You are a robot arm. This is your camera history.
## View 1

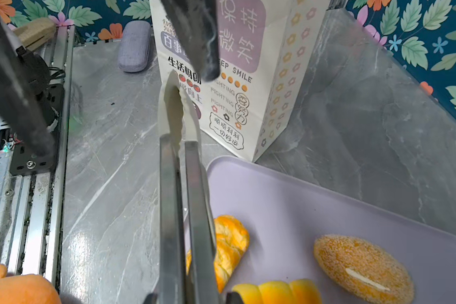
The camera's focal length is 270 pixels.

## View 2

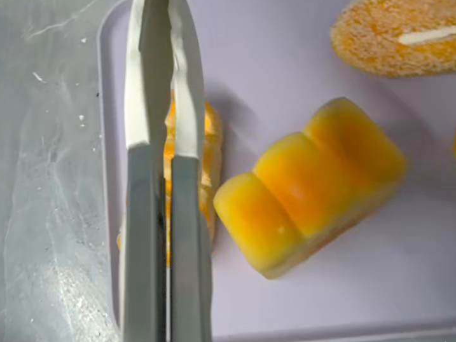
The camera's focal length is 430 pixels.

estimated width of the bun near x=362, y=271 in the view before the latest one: 61 mm
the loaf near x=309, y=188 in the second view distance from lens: 213 mm
